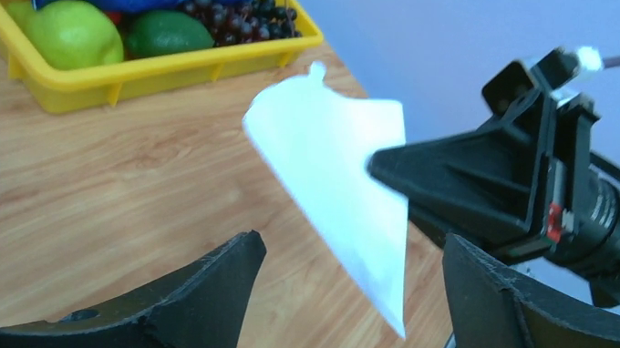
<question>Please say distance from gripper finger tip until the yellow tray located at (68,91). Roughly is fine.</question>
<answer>approximately 29cm</answer>
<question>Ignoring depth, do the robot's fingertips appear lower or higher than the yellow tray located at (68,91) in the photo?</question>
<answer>lower</answer>
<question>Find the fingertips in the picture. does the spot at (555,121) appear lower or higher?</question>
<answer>higher</answer>
